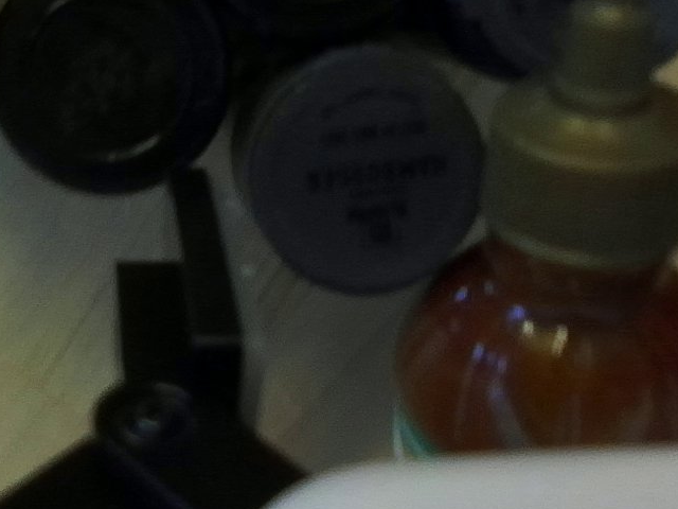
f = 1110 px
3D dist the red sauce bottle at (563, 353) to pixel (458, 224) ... 27mm
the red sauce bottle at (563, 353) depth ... 199mm
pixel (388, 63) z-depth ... 194mm
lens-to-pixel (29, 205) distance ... 300mm
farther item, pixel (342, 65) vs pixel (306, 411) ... Pixel (306, 411)
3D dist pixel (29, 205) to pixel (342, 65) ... 138mm
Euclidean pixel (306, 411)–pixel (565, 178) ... 162mm
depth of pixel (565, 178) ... 182mm
